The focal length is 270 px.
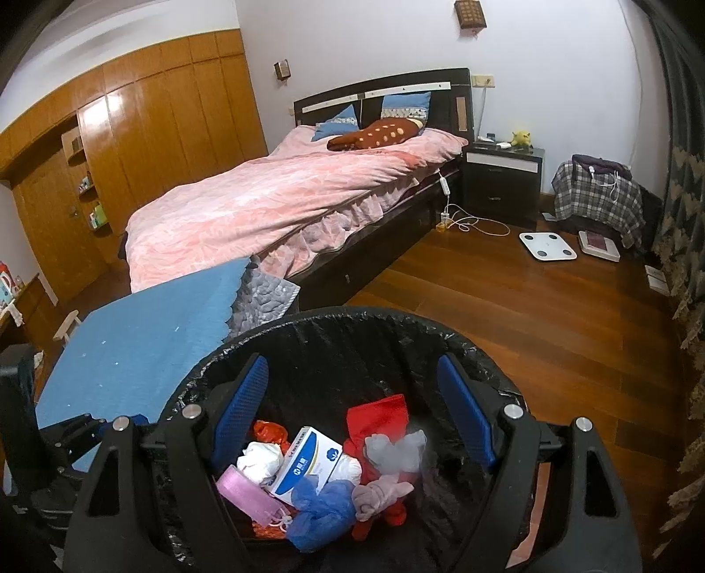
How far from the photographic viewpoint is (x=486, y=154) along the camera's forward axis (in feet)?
4.24

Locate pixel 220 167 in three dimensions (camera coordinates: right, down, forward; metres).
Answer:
(-1.674, -1.526, 2.853)

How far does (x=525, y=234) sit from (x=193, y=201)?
1.80 metres

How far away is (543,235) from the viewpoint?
1.26 metres

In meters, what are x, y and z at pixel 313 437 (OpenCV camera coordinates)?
(-0.049, 0.178, 0.288)

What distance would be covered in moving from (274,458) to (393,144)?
61.44 inches

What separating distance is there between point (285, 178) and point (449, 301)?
826 millimetres

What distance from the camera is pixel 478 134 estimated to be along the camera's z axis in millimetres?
1531

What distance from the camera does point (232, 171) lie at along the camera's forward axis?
1815 mm

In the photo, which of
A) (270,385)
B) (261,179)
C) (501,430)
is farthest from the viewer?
(261,179)

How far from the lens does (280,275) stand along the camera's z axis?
84.3cm

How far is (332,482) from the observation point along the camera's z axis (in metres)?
0.26

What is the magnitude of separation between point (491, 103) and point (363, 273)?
1493mm

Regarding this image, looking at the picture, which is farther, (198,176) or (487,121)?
(198,176)

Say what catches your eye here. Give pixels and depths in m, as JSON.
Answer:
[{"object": "white scale", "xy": [547, 247], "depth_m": 1.172}, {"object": "pink cover", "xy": [273, 198], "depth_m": 0.845}, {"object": "nightstand", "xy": [502, 180], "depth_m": 1.312}, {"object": "blue mat", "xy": [146, 344], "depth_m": 0.349}, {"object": "grey wad", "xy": [392, 450], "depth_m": 0.257}, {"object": "wooden floor", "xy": [529, 335], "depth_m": 0.806}]

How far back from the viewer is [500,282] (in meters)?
1.06

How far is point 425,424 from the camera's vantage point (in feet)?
0.91
